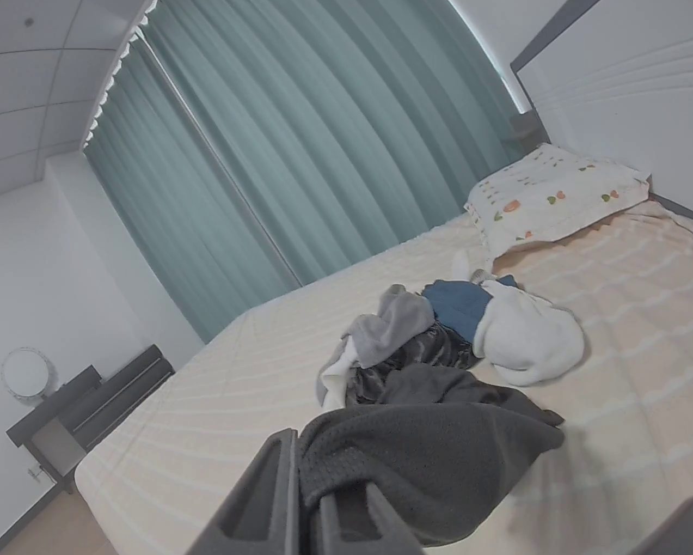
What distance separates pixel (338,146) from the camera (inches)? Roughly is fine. ~62 in
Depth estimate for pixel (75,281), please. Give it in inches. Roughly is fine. ~83 in
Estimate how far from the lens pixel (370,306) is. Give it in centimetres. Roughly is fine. ~87 cm
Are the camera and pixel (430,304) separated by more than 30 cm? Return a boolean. true
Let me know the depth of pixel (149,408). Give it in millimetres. ~1014 mm
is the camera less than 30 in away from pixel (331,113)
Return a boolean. false
